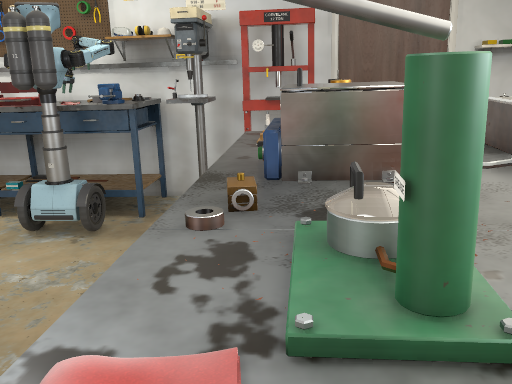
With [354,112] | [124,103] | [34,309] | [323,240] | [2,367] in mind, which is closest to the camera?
[323,240]

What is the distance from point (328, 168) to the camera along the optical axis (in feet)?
3.03

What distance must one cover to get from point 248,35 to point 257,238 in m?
3.70

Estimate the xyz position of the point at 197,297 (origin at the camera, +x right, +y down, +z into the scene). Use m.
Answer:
(-0.057, 0.103, 0.464)

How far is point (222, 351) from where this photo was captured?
0.36m

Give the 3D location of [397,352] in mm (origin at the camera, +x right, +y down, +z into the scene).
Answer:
(104, 118, 351)

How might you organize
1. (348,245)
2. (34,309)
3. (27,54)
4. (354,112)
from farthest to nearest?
(27,54) → (34,309) → (354,112) → (348,245)

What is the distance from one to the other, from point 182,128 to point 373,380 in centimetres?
410.5

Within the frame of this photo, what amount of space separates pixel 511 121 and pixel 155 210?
3247mm

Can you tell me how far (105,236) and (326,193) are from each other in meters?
2.85

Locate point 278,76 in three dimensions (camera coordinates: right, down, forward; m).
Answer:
(0.179, -0.917, 3.790)

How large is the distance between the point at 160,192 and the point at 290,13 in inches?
77.96

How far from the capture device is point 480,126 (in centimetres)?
34.2

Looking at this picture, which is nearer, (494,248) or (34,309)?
(494,248)

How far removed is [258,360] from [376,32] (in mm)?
3985

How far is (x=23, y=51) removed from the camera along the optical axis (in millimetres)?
3088

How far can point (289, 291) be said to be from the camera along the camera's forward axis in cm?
43.0

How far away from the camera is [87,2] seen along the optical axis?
408.7cm

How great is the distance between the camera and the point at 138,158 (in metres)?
3.70

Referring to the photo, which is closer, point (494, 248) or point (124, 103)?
point (494, 248)

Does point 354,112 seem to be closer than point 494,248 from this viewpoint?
No

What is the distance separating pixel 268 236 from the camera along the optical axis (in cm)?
62.8

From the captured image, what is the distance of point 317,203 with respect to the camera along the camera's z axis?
0.77m
